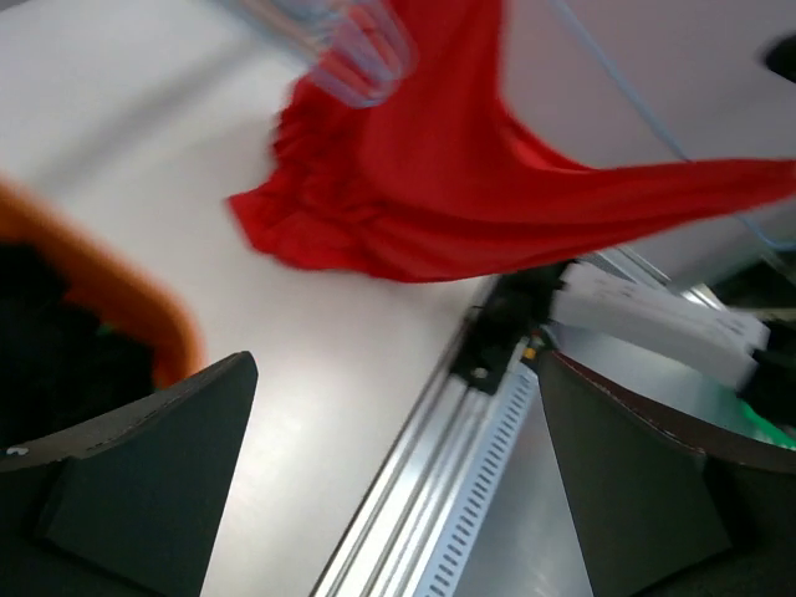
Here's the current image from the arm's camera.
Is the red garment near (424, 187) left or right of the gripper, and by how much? Around 23 millimeters right.
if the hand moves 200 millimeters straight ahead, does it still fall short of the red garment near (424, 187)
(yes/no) Yes
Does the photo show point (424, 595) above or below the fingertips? In the photo, point (424, 595) is below the fingertips.
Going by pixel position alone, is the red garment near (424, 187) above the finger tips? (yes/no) Yes.
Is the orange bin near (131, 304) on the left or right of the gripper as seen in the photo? Easy: left.
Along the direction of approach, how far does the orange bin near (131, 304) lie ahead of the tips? Roughly 171 millimeters.
